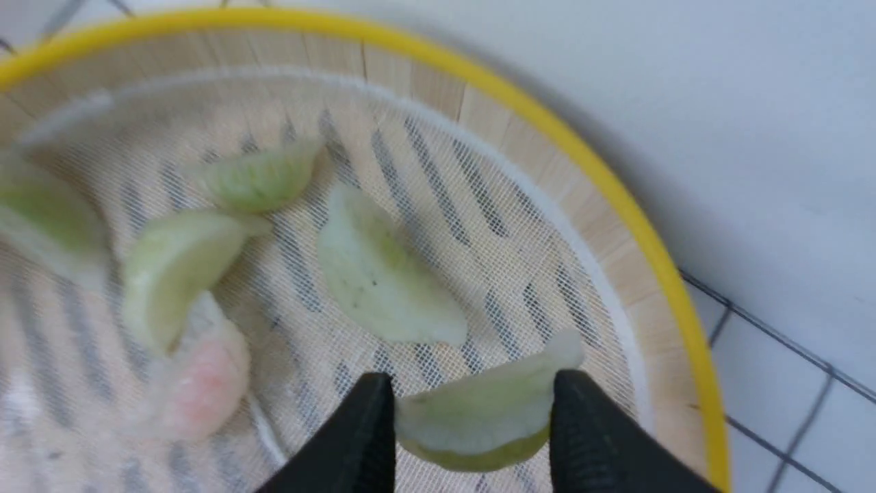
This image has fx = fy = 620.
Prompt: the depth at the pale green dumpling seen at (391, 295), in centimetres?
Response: Approximately 19.0 centimetres.

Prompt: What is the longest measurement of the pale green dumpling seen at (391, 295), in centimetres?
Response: About 5.0 centimetres, I think.

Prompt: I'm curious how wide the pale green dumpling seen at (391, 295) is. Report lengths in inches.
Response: About 1.2 inches.

